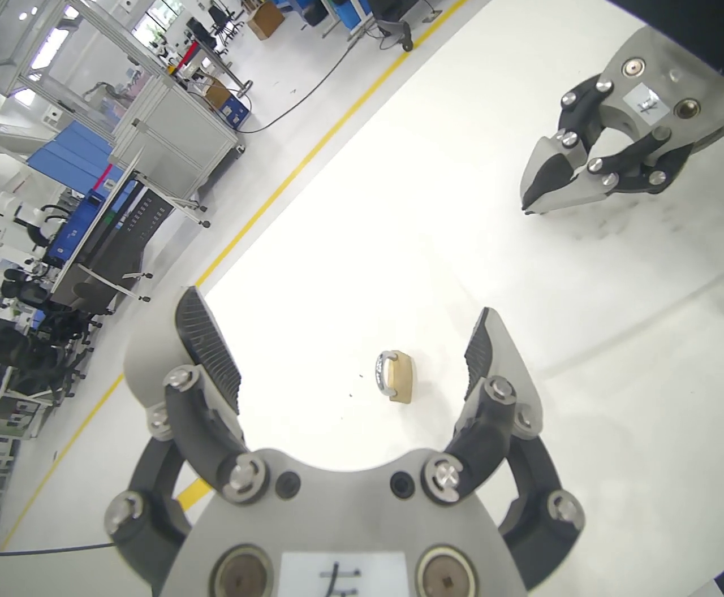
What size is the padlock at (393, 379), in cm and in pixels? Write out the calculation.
Physical size ≈ 4.4 cm
Opposite edges: (392, 401), (395, 350)
Apparent size = √((395 − 392)² + (401 − 350)²) = 51 px
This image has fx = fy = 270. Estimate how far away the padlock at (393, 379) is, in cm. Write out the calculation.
Depth = focal length × physical size ÷ apparent size = 270 × 4.4 ÷ 51 = 23.3 cm
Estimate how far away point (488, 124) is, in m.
0.318
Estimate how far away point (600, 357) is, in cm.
19.4
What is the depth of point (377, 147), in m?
0.410
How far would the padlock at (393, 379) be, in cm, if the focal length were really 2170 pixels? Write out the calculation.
Depth = focal length × physical size ÷ apparent size = 2170 × 4.4 ÷ 51 = 187.2 cm
